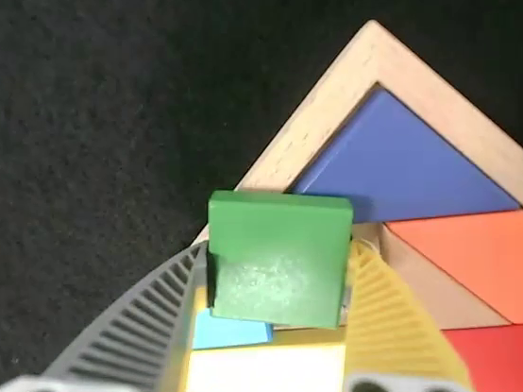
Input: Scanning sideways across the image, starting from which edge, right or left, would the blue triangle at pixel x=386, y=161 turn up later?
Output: left
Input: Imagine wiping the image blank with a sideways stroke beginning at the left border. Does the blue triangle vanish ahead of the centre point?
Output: no
